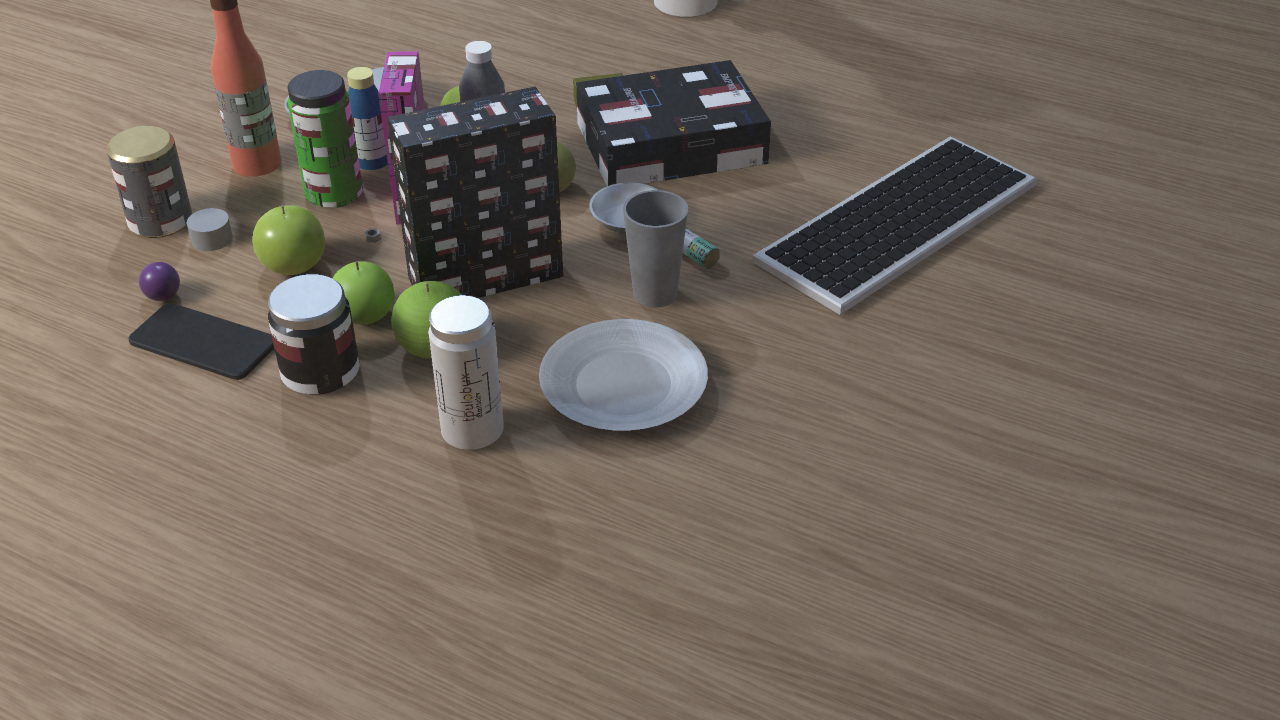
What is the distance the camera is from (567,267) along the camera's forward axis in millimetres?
1664

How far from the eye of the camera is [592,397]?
149.3 cm

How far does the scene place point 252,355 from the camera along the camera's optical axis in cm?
153.8

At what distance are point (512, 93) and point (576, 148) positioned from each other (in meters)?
0.309

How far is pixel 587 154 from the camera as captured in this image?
1.839m

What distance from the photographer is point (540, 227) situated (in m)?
1.595

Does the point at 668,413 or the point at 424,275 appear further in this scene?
the point at 424,275

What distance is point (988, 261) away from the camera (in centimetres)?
166.9

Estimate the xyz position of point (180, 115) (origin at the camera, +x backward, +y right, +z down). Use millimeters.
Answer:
(-1913, -595, -317)

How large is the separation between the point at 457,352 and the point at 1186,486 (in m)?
0.699

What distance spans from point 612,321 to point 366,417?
0.276 metres

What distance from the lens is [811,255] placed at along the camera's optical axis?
1651 mm

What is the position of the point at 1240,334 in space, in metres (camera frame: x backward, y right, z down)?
(-1.570, 0.638, -0.027)

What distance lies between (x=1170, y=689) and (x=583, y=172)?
3.032 feet

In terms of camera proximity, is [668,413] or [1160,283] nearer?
[668,413]

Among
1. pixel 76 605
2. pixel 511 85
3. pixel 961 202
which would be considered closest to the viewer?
pixel 76 605

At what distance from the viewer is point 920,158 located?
5.901 feet
